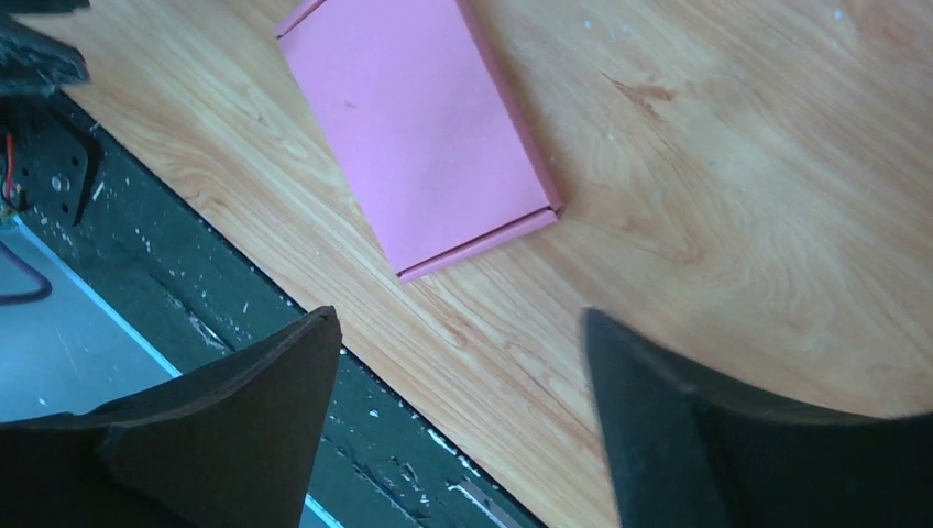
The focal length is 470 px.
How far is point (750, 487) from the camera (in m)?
0.068
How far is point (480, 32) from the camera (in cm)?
19.5
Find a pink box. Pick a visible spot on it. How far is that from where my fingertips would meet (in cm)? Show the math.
Where the fingertips would meet: pixel (442, 318), depth: about 14.9 cm
Pink box: pixel (409, 98), depth: about 19.5 cm
Ahead = object depth - fingertip depth = 19.5 - 14.9 = 4.6 cm
Right of the fingertips: about -1.6 cm
Down from the fingertips: about -8.5 cm
Straight-line distance = sqrt(ahead^2 + right^2 + down^2) = sqrt(4.6^2 + (-1.6)^2 + (-8.5)^2) = 9.8 cm
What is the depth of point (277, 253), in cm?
27.9
